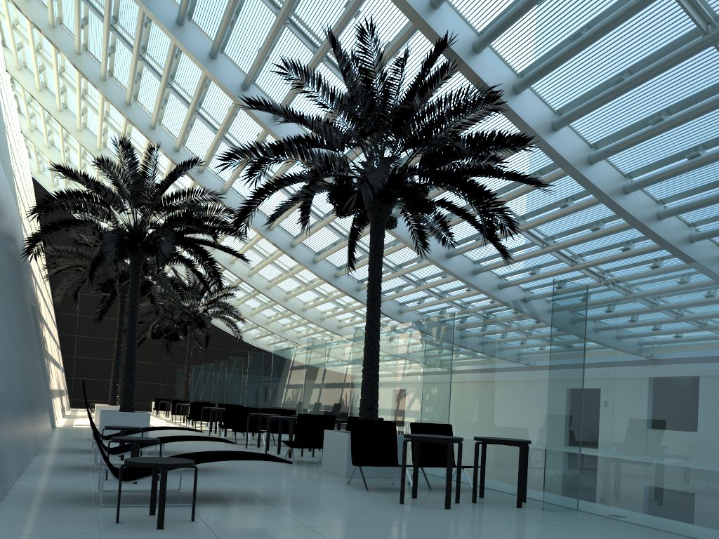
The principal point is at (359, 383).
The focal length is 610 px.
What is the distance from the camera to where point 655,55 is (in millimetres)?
8984

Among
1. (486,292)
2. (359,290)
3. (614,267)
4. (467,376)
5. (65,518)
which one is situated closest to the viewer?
(65,518)

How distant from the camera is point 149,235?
43.8ft

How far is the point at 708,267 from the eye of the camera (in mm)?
5811

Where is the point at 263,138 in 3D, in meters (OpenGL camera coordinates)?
(-2.52, 6.43, -16.06)

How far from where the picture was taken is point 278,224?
20.4 meters

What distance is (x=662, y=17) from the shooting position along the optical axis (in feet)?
86.3

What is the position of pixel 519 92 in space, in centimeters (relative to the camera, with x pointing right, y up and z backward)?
(271, 491, -1034)

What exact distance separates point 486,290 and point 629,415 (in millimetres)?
11327

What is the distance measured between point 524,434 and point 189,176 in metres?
16.2

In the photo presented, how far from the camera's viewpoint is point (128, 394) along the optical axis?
1360 cm

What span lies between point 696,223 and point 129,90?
52.4 feet

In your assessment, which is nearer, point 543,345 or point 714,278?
point 714,278

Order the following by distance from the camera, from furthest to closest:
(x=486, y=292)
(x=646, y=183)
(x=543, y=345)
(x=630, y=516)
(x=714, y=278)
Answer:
(x=486, y=292)
(x=646, y=183)
(x=543, y=345)
(x=630, y=516)
(x=714, y=278)

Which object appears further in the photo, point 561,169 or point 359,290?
point 359,290

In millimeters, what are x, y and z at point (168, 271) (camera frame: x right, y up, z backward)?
(-10607, 6218, -33935)

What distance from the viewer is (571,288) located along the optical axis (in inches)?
280

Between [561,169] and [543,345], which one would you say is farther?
[561,169]

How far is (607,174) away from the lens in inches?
441

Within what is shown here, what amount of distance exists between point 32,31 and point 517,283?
17480 millimetres

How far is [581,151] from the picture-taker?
10.9m

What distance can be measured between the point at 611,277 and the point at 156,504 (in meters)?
12.9

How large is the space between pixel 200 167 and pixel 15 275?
9.69m
